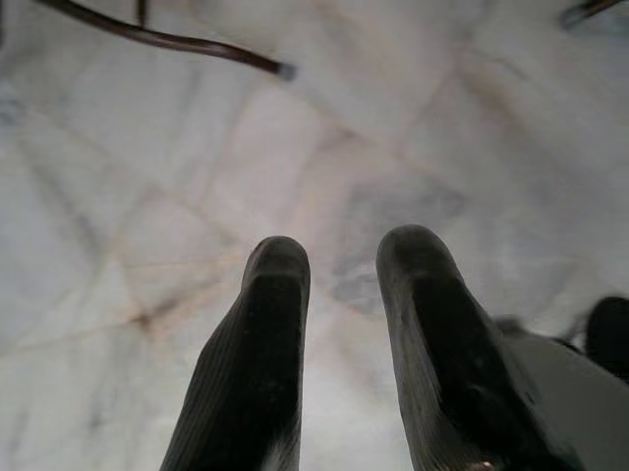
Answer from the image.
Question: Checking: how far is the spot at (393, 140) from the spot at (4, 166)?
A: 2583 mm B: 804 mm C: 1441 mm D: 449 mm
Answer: B: 804 mm

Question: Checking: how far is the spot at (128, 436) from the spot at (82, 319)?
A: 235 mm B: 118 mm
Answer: A: 235 mm

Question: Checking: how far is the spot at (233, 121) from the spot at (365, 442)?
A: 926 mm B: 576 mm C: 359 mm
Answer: B: 576 mm

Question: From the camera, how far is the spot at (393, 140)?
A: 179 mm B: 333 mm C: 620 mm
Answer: C: 620 mm

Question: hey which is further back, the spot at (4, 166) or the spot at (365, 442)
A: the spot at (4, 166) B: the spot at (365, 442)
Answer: A: the spot at (4, 166)

